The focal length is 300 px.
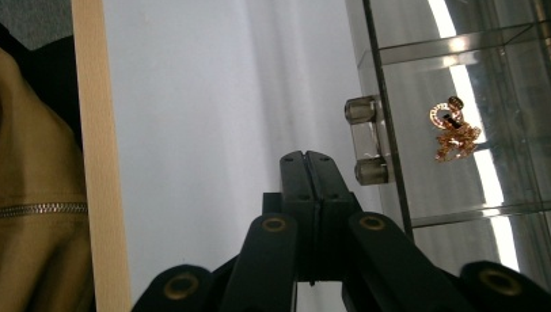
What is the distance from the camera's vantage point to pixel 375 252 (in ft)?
0.202

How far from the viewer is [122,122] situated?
0.199 m

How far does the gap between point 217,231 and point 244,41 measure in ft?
0.427

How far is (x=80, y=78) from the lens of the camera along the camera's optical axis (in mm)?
221

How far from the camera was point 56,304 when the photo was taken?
0.226 m

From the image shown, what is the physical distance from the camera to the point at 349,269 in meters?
0.076

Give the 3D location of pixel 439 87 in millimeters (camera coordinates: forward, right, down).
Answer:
(200, 112, -47)

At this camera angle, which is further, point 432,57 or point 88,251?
point 88,251

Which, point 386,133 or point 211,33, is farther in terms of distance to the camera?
point 211,33

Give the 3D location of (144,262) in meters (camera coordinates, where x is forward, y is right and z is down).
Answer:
(0.190, -0.084, 0.068)

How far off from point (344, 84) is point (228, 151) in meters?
0.090

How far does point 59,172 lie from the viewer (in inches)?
9.25

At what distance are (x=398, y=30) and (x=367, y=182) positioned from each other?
141mm

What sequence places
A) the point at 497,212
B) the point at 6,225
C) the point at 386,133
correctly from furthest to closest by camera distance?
the point at 6,225, the point at 497,212, the point at 386,133

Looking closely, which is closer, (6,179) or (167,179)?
(167,179)

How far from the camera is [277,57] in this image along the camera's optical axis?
203 millimetres

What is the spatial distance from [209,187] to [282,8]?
135mm

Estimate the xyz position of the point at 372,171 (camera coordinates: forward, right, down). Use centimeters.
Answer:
(11.5, 3.8, 0.6)

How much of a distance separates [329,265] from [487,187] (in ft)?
0.552

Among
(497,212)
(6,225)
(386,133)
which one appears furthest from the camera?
(6,225)

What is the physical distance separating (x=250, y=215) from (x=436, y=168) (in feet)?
0.415

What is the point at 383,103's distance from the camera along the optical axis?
0.109 meters

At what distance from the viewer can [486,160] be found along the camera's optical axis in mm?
193
